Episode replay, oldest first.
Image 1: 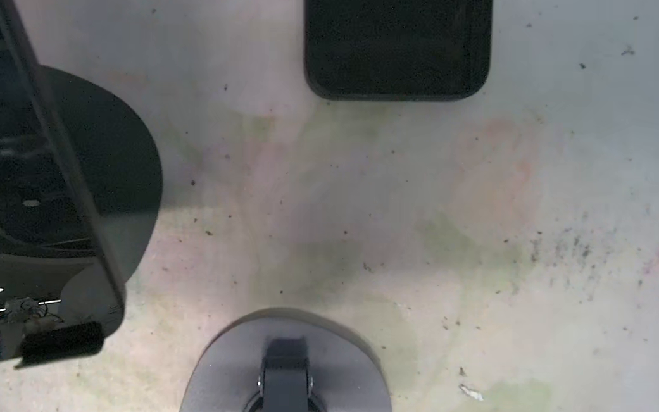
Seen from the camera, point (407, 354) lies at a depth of 179 millimetres.
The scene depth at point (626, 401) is 200 millimetres.
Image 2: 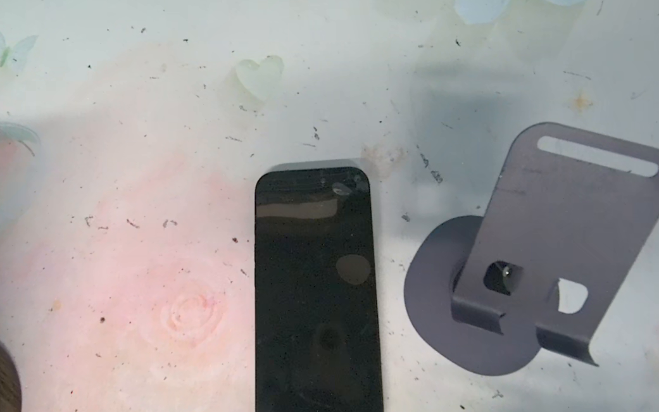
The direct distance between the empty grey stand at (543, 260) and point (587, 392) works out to 106 millimetres.
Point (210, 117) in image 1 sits 161 millimetres from the camera.
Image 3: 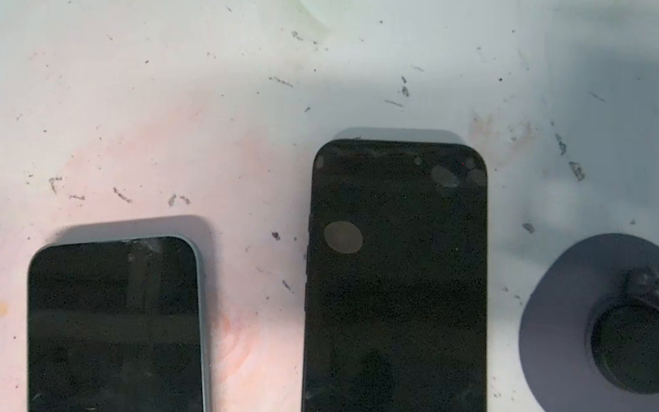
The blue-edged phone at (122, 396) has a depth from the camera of 158 millimetres.
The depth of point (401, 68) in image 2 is 307 millimetres.
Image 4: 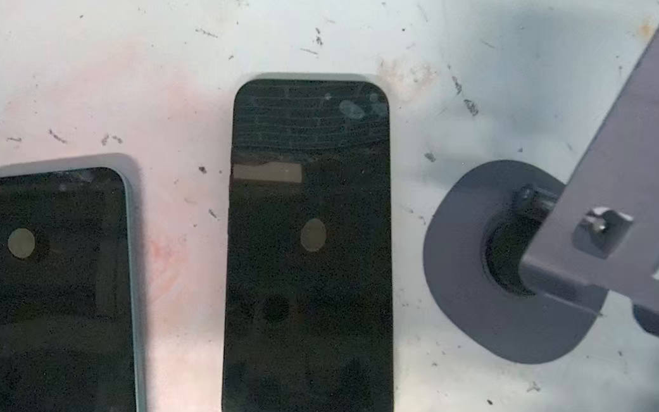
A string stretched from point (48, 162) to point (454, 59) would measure 202 millimetres.
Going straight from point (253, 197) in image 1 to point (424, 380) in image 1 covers 100 millimetres.
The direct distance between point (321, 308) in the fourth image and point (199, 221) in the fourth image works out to 66 millimetres.
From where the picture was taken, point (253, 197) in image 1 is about 165 millimetres away.
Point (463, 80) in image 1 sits 175 millimetres from the camera.
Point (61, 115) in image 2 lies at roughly 291 millimetres from the camera.
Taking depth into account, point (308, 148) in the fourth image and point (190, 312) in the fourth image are 86 millimetres apart.
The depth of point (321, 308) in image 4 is 183 millimetres.
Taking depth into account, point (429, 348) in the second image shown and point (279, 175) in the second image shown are 131 millimetres apart.
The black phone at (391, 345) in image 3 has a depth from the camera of 172 millimetres.
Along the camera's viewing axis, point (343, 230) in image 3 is 179 millimetres out.
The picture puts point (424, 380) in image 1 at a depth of 180 millimetres.
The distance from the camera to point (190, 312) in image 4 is 181 millimetres.
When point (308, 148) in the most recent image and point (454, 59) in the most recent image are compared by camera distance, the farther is point (454, 59) in the most recent image.
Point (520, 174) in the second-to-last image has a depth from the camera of 199 millimetres.
